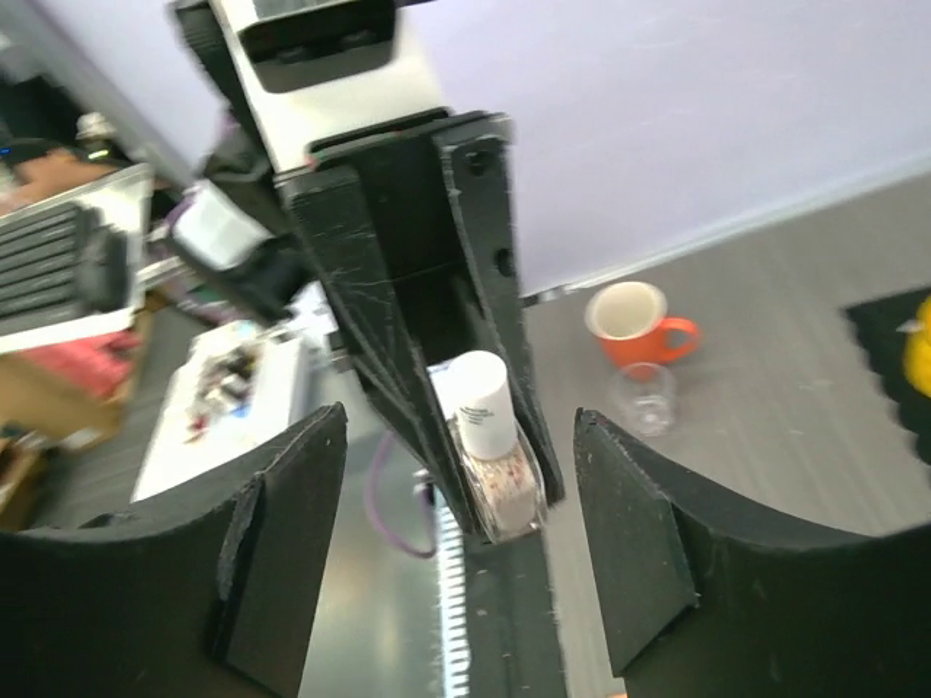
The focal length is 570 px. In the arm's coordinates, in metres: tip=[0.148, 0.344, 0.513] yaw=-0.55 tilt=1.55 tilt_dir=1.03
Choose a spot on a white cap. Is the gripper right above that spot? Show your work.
White cap: pixel (486, 420)
Spot straight below the gripper: (483, 451)
Gap right in the picture ≈ 0.005 m
Gap up in the picture ≈ 0.004 m
Picture right, in the arm's axes = (cos(yaw), sin(yaw)) = (cos(-0.55), sin(-0.55)) = (0.853, -0.523)
Picture up, in the arm's axes = (-sin(yaw), cos(yaw)) = (0.523, 0.853)
Move = gap right × picture right + gap up × picture up = 0.005 × (0.853, -0.523) + 0.004 × (0.523, 0.853) = (0.006, 0.001) m
Goal = tip + move = (0.148, 0.344) + (0.006, 0.001) = (0.154, 0.345) m
Distance to move = √(0.006² + 0.001²) = 0.006 m
Lined up (within 0.02 m)? 0.006 < 0.02, so yes
